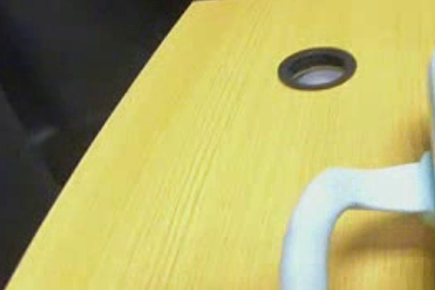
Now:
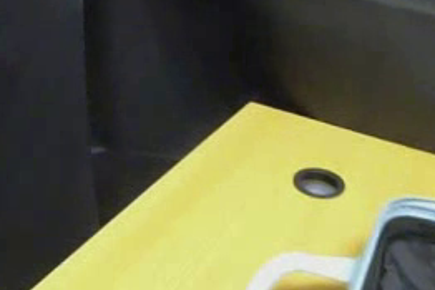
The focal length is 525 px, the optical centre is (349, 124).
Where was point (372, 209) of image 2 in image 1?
[412, 75]
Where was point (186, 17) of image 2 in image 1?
out of view
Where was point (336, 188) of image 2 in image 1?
[343, 68]
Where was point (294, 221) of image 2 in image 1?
[306, 130]
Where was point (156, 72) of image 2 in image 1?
[69, 13]
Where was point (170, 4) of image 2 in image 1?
out of view
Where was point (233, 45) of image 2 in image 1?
out of view
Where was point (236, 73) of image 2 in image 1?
out of view
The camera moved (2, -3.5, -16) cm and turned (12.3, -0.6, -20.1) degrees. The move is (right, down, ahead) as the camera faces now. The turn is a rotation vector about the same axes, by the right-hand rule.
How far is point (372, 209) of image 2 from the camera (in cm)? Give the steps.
Same point in image 1: (412, 75)
Lens distortion: too large to triangulate
Depth by eye ≈ 46.7 cm
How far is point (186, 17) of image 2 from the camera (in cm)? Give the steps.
Same point in image 1: out of view, so can't triangulate
Depth by eye ≈ 60.3 cm
